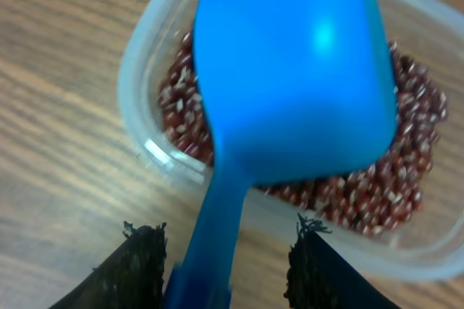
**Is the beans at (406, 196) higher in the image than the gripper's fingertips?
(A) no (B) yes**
B

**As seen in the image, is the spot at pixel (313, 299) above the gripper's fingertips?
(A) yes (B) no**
B

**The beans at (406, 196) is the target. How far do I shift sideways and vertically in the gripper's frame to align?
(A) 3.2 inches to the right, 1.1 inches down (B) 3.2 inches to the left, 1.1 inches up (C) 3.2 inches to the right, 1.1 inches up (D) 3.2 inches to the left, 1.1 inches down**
A

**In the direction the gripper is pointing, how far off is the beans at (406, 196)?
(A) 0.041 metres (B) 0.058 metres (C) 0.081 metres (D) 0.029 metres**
B

